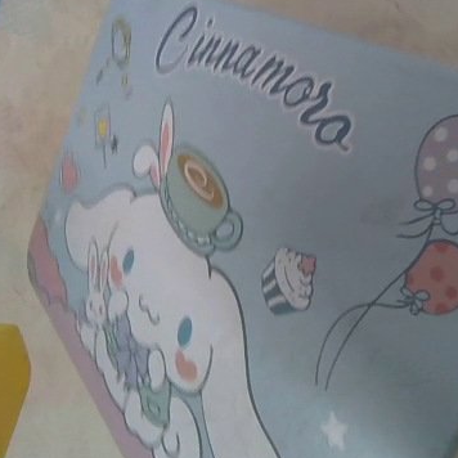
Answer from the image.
Query: How far is the fingertip position from the tin lid located at x=353, y=234?
Result: 0.026 meters
